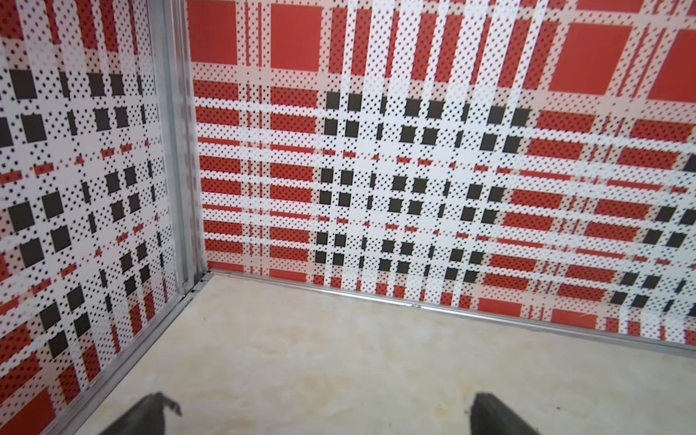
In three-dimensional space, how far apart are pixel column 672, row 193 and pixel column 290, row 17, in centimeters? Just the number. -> 54.9
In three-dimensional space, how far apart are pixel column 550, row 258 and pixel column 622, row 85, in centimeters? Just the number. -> 22.6
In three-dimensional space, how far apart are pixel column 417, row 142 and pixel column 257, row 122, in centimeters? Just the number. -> 23.4
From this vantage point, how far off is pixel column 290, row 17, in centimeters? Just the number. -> 42.0
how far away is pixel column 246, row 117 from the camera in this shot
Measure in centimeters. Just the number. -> 46.5
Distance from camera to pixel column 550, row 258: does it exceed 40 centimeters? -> yep
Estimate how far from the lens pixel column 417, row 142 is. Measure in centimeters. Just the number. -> 46.7
